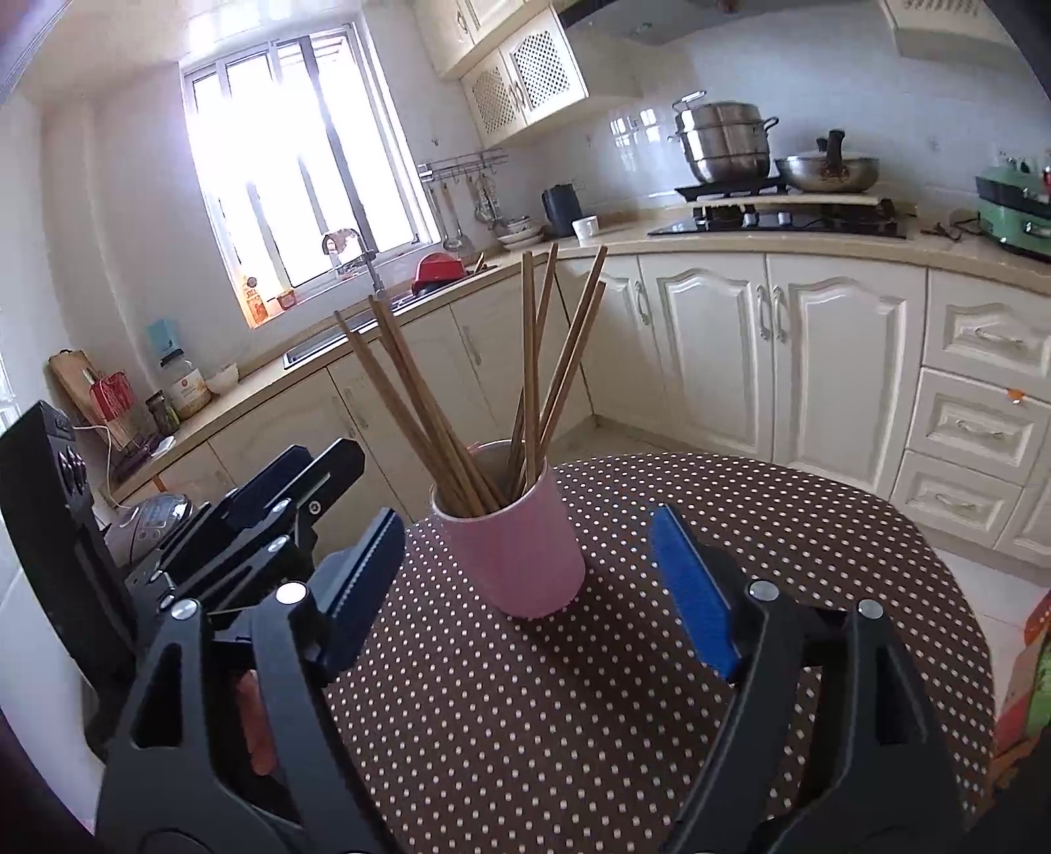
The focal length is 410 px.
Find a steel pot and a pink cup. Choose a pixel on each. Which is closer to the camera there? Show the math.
Steel pot: pixel (724, 140), depth ≈ 84.0 cm
Pink cup: pixel (523, 558), depth ≈ 23.5 cm
Compare the depths: 23.5 < 84.0
Answer: pink cup
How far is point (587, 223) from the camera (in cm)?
136.4
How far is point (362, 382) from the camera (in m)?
1.09
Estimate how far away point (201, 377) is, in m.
1.16
